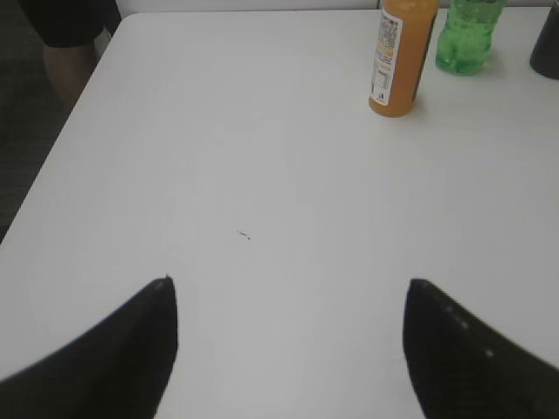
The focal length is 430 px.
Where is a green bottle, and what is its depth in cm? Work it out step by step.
Position in the image: (465, 39)
Opposite edges: (445, 26), (491, 40)
Span in the image = sqrt((491 - 445)^2 + (40 - 26)^2) = 48 px
Real span ≈ 5.1 cm
Distance from the camera = focal length * real span / span in the image = 430 * 5.1 / 48 = 45.7 cm
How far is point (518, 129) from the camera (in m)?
0.431
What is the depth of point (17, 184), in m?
1.344
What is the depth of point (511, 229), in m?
0.353
